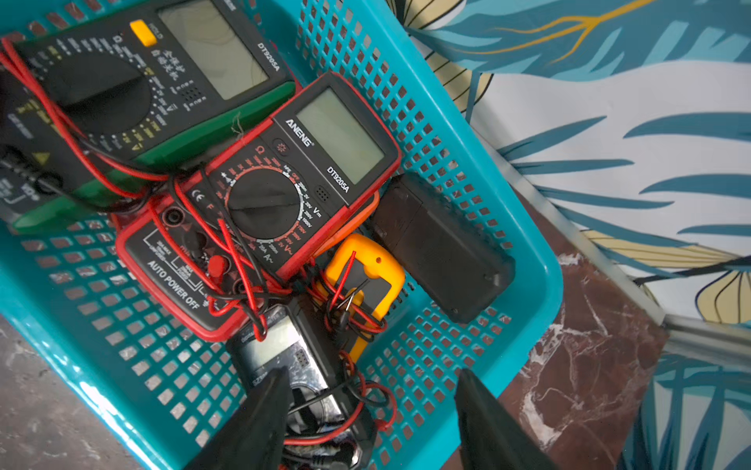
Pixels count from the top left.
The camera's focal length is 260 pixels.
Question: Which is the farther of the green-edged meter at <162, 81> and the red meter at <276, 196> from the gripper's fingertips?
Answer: The green-edged meter

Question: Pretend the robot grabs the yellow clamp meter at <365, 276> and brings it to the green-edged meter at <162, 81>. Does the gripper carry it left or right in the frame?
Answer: Left

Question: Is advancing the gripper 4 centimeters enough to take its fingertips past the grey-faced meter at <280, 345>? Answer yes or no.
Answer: No

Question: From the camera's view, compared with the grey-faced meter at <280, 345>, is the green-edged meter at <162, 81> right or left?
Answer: Left

